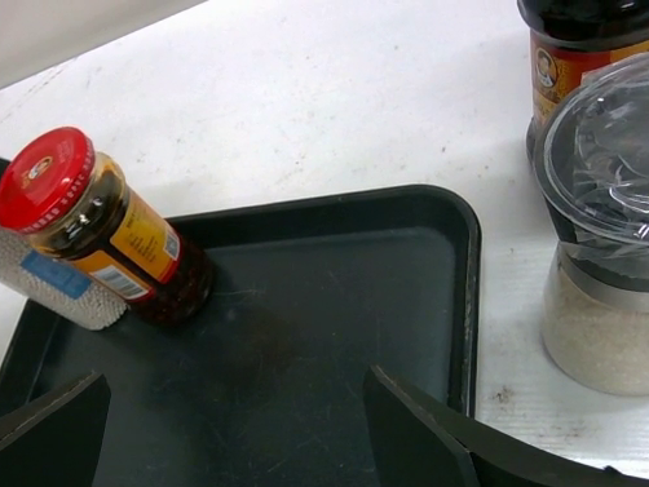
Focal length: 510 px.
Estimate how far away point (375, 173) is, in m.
0.33
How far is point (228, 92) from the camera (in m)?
0.45
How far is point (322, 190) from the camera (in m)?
0.35
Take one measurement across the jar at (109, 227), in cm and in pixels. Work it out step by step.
Real size ~ 13.9 cm
Endpoints: (14, 159), (206, 297)
Size in the image = sqrt((206 - 14)**2 + (297 - 159)**2) = 236 px
